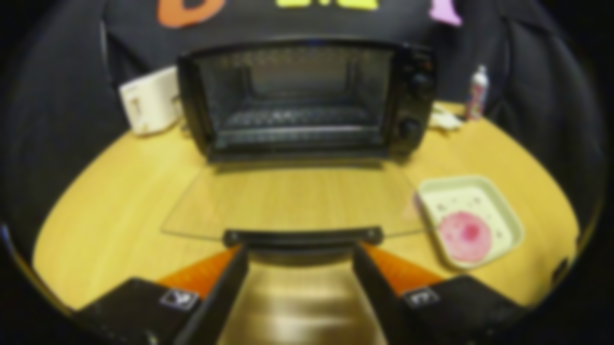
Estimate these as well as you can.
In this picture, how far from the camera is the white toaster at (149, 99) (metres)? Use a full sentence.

The scene depth at the white toaster at (149, 99) is 0.326 meters.

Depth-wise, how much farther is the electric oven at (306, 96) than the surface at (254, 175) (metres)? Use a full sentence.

The offset in depth of the electric oven at (306, 96) relative to the surface at (254, 175) is 0.127 meters.

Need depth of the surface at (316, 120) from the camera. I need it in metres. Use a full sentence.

The distance between the lens and the surface at (316, 120) is 0.297 meters.

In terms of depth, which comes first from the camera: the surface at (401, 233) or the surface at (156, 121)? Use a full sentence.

In the depth comparison of the surface at (401, 233) and the surface at (156, 121), the closer one is the surface at (401, 233).

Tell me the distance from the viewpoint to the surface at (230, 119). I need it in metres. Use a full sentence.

Measured from the camera, the surface at (230, 119) is 0.309 meters away.

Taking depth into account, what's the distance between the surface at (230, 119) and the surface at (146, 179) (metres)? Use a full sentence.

The segment joining the surface at (230, 119) and the surface at (146, 179) has a length of 0.184 meters.

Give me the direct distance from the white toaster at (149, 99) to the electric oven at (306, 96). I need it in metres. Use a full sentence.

The Euclidean distance from the white toaster at (149, 99) to the electric oven at (306, 96) measures 0.346 meters.

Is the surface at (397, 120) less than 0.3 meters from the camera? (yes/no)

Yes

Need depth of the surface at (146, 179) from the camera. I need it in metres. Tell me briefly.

The surface at (146, 179) is at a depth of 0.268 meters.

